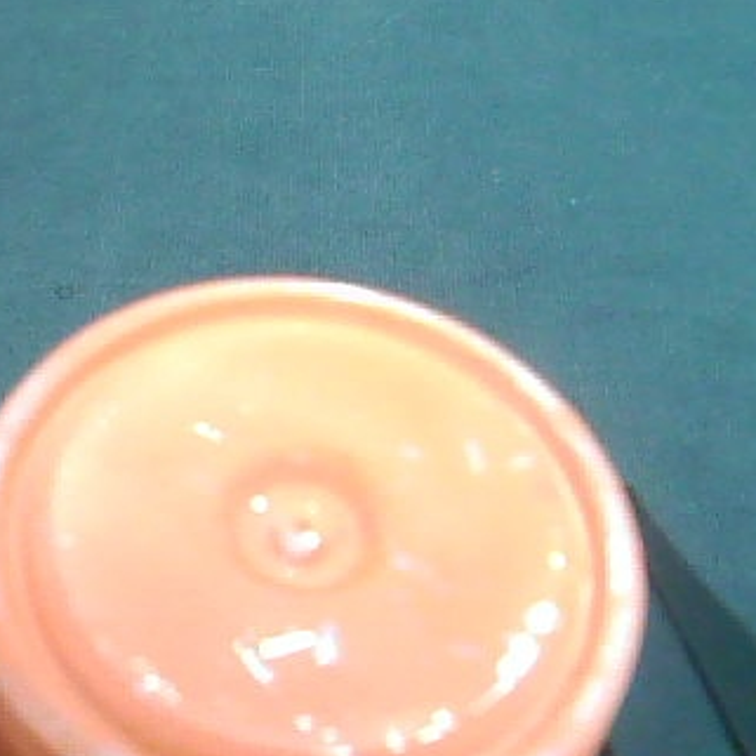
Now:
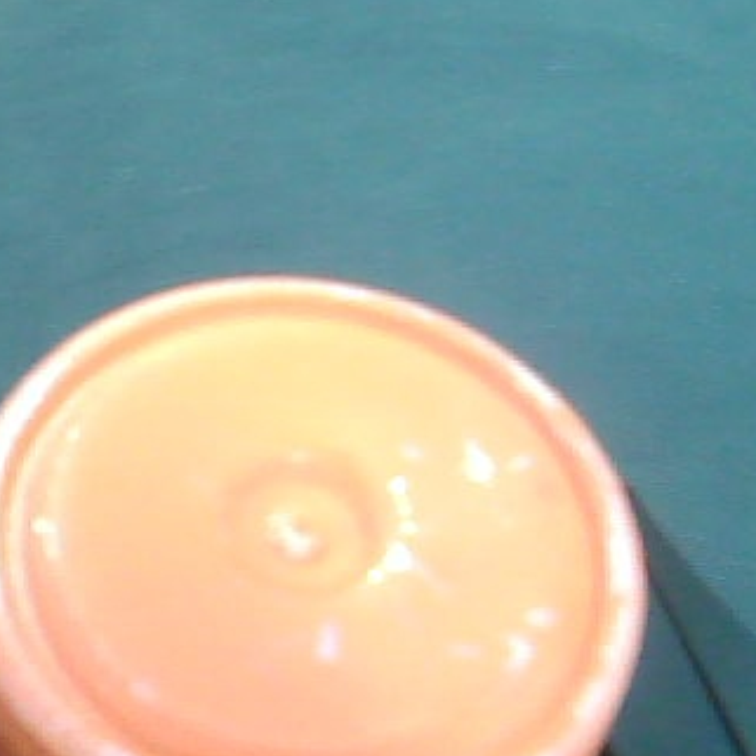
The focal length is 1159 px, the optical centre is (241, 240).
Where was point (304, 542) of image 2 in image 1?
moved
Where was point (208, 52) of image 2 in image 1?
[582, 56]
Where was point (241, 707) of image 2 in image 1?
moved
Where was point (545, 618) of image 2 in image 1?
moved
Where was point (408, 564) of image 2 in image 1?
moved
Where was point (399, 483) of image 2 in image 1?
moved
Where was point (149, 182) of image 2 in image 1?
[525, 185]
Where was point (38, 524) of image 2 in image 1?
moved
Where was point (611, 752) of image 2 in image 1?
on the gripper
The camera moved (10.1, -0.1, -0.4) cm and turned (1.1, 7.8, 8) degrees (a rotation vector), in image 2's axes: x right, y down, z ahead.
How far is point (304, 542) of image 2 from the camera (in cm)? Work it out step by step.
Same point in image 1: it moved, so can't triangulate
Depth by eye: about 8.5 cm
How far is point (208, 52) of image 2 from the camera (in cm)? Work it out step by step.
Same point in image 1: (582, 56)
Lens distortion: small
Without the rotation = (582, 56) rotated by (-1.1, -7.8, -8) degrees = (390, 50)
Shift in x = 390 - 208 = 182 px
Pixels from centre = 390 - 241 = 149 px
Depth = (focal length * move right - pixels from centre * move ahead) / shift = (1159 * 10.1 - 149 * (-0.4)) / 182 = (11705.9 - (-59.6)) / 182 = 11765.5 / 182 = 64.6 cm
